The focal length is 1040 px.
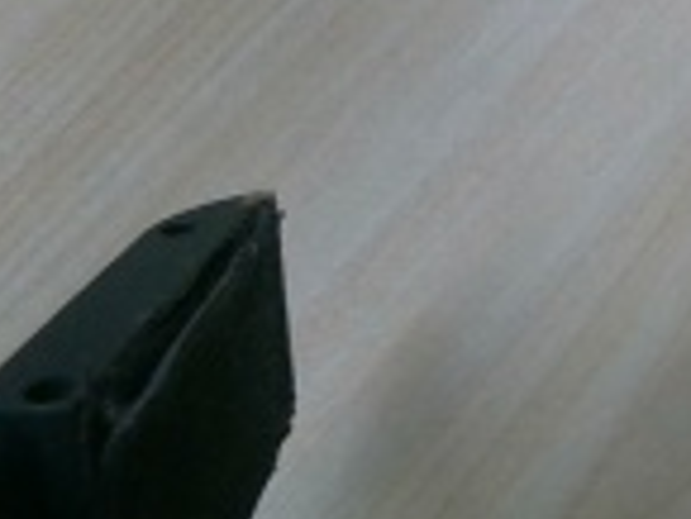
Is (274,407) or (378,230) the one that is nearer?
(274,407)

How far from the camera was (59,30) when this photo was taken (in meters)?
0.149

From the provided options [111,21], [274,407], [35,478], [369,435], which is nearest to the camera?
[35,478]

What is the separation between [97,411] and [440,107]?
74mm

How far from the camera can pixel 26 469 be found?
0.233 feet

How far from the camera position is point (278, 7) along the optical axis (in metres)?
0.143

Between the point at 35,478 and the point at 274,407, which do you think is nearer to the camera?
the point at 35,478

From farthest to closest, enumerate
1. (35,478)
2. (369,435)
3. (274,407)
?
(369,435)
(274,407)
(35,478)

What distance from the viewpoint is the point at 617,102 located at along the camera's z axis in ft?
0.421

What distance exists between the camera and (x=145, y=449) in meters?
0.075

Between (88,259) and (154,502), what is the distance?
6.8 cm

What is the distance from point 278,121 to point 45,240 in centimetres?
3.2

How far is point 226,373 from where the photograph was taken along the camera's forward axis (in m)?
0.087

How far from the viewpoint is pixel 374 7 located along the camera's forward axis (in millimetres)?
139

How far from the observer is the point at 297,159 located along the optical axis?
13.6cm

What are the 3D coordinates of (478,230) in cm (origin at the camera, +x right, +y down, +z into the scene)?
(1.7, -0.4, 12.9)

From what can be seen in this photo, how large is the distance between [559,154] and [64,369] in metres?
0.073

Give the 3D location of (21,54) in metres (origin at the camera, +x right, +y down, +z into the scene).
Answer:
(-0.042, -0.028, 0.149)

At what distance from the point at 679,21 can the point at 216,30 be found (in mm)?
62

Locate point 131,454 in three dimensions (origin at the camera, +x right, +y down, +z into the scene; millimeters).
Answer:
(-13, 13, 73)

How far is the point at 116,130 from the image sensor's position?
0.470 ft

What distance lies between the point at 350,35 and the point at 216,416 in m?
0.069
